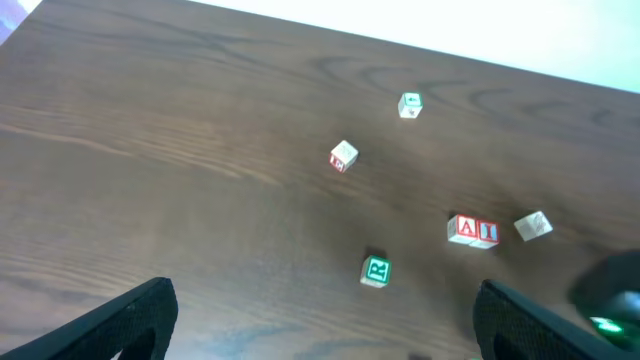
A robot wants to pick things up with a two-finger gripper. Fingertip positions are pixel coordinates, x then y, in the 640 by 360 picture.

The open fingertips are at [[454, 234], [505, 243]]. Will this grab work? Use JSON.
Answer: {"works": false, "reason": "finger_hits_object"}

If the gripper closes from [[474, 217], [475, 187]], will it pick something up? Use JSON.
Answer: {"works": false, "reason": "misses"}

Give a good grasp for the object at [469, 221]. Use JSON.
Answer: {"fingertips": [[441, 219], [496, 251]]}

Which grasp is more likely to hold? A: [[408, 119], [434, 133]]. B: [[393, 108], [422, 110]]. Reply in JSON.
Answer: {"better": "B", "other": "finger_hits_object"}

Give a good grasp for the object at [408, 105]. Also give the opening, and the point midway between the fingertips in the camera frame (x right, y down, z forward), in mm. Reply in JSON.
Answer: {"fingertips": [[390, 119], [424, 100]], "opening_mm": 79, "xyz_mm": [145, -119, 550]}

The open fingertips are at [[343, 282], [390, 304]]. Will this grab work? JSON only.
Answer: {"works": false, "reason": "slips"}

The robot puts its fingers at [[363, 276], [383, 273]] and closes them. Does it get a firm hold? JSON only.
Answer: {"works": false, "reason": "too_narrow"}

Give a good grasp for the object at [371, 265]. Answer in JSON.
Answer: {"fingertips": [[354, 268], [392, 278]]}

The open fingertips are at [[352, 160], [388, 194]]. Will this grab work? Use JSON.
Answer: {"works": false, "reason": "finger_hits_object"}

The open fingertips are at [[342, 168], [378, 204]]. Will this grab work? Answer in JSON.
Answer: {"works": false, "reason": "finger_hits_object"}

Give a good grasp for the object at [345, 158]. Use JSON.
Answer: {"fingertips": [[330, 149], [355, 171]]}

